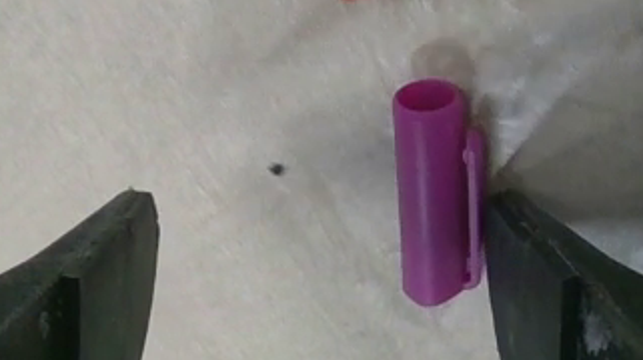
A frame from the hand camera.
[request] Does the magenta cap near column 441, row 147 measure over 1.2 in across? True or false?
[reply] false
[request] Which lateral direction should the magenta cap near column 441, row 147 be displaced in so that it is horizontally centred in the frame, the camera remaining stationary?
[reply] left
